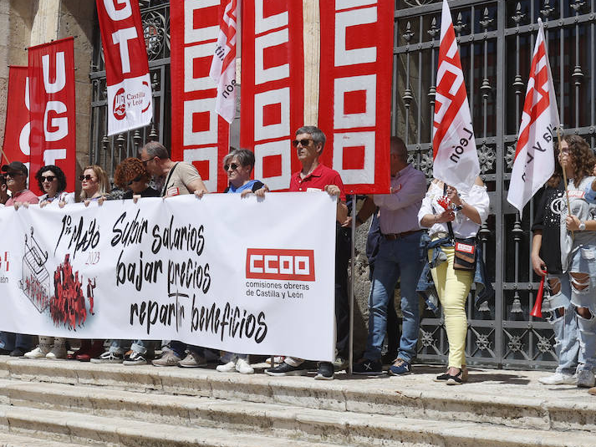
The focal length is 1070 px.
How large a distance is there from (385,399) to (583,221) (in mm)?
1619

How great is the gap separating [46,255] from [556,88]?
440 cm

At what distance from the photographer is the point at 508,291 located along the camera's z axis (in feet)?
27.8

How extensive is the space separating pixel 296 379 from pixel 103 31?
400 centimetres

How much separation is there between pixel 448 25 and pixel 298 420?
2.83 metres

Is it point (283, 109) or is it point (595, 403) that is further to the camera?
point (283, 109)

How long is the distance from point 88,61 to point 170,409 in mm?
6728

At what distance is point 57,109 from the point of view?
33.8 ft

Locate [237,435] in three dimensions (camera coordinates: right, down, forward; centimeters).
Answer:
(-36, 126, 640)

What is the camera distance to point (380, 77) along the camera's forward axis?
7233mm

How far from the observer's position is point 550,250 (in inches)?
271

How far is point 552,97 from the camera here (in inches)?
280

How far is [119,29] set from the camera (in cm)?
922

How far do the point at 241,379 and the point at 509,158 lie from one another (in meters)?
2.97

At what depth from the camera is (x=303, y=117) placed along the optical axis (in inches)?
322

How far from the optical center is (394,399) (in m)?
6.26

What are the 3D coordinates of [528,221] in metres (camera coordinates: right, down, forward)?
(1.79, -0.02, 8.45)

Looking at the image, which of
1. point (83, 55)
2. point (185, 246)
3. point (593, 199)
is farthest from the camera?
point (83, 55)

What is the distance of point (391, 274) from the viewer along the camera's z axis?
768 centimetres

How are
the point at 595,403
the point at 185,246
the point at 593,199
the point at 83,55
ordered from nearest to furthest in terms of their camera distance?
the point at 595,403 < the point at 593,199 < the point at 185,246 < the point at 83,55

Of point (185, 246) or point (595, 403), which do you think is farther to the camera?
point (185, 246)

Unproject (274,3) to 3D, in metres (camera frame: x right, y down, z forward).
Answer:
(-0.18, -1.65, 8.01)

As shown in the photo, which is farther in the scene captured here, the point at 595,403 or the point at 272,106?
the point at 272,106
